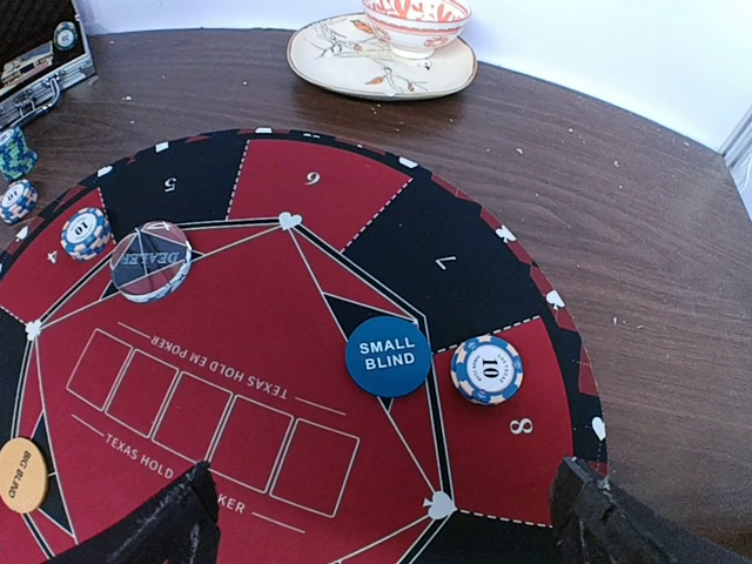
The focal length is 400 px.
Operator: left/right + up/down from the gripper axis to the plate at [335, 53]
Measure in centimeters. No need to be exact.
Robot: The sideways and vertical offset from the gripper's axis to the plate at [335, 53] is 5 centimeters to the left and 16 centimeters up.
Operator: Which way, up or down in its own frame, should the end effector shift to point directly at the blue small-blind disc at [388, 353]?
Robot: The gripper should go down.
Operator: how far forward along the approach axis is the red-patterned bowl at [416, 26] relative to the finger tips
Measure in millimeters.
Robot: I'd say 330 millimeters.
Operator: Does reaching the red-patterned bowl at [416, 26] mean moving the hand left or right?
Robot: I'm going with right.
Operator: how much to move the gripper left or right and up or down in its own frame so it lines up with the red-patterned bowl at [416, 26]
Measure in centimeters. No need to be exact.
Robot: Move the gripper 3 centimeters to the right and 18 centimeters up.
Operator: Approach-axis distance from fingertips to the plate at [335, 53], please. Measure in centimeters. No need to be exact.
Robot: Still 39 centimeters.
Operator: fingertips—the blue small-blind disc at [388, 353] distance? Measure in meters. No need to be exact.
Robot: About 0.13 meters.
